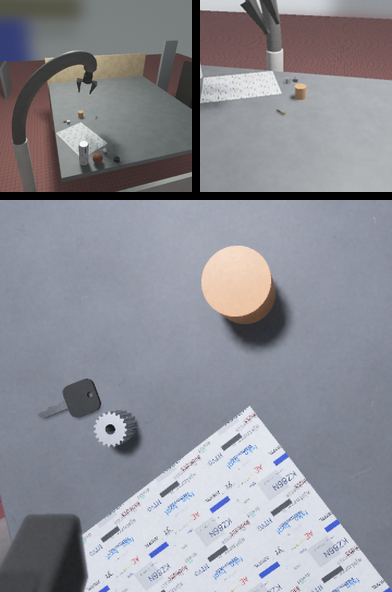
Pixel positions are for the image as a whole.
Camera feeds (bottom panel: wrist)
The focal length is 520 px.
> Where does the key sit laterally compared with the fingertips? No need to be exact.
left by 11 cm
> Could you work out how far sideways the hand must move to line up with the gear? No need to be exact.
left by 7 cm
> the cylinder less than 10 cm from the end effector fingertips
no
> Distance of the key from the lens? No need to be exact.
37 cm
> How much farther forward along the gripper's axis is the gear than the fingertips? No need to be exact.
23 cm
